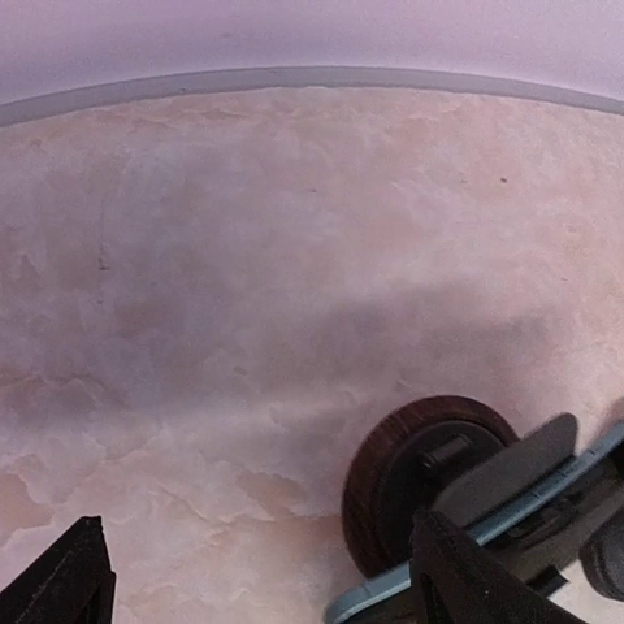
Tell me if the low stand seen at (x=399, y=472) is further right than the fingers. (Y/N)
Y.
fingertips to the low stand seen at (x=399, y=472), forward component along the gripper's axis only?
6.0 cm.
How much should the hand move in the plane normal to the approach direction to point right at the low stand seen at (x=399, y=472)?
Right by 5.6 cm, down by 4.2 cm.
